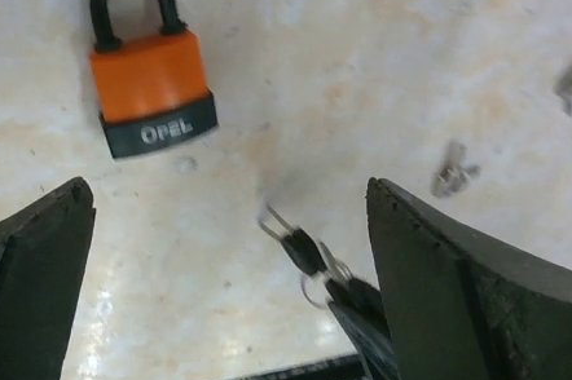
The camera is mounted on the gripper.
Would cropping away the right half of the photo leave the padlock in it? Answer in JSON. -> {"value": "yes"}
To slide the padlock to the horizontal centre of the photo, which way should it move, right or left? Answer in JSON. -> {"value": "right"}
